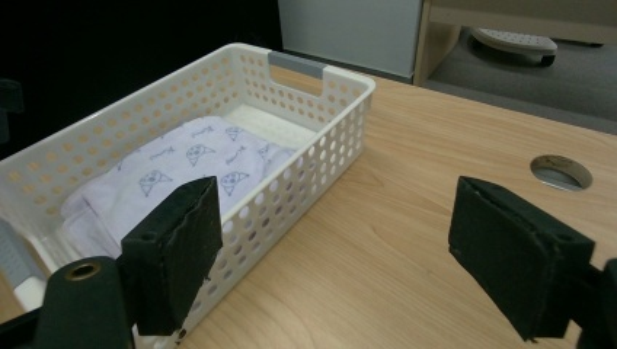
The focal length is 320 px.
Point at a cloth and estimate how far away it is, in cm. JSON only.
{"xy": [181, 167], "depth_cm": 31.3}
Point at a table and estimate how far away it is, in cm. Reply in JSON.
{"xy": [406, 240], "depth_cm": 26.6}
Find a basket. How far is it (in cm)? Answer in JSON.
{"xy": [342, 131], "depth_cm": 27.6}
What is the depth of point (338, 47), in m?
1.518
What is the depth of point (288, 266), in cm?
26.0
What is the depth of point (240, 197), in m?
0.285
